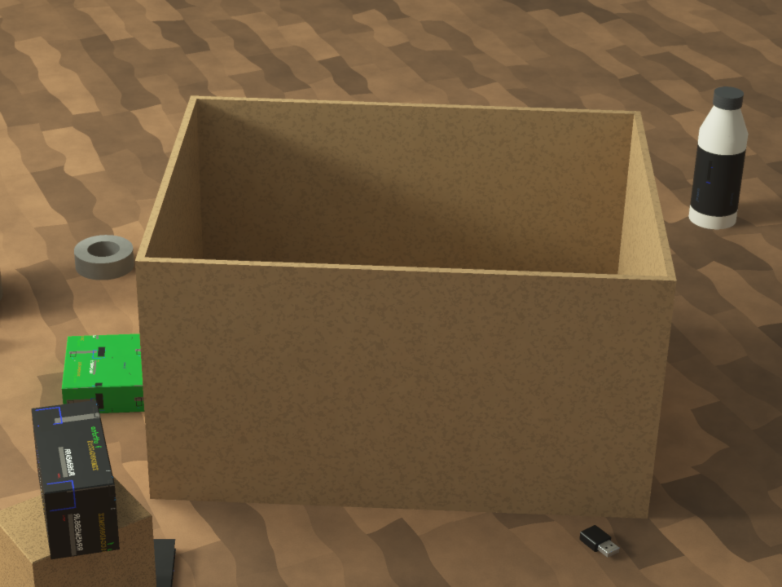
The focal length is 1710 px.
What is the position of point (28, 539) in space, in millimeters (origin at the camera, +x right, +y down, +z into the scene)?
(-247, 167, 1162)

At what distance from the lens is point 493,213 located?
156.7 centimetres

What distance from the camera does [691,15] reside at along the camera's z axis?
7.627 feet

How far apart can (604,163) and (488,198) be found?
0.109m

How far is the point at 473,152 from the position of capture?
1.536m

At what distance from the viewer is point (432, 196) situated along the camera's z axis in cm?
156.0

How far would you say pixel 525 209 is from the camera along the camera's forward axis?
1.564 metres

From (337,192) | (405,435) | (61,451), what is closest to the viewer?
(61,451)

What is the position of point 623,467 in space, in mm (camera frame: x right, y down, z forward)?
(183, 137, 1346)

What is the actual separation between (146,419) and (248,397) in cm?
8.5

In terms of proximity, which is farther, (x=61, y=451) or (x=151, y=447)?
(x=151, y=447)

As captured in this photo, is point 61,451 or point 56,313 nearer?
point 61,451

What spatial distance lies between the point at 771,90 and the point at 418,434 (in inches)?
37.90

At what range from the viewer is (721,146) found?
174.7cm

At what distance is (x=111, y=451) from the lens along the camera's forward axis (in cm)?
143.3

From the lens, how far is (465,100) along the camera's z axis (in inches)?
81.30

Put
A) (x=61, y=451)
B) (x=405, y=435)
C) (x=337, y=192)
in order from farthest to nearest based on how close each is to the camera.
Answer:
1. (x=337, y=192)
2. (x=405, y=435)
3. (x=61, y=451)

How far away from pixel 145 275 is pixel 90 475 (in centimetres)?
19.4

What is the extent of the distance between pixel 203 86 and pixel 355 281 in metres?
0.877

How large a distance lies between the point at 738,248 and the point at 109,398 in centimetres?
67.9

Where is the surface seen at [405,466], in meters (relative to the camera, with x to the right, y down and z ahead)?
(0.011, 0.137, 1.353)

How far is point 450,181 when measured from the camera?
1.552m
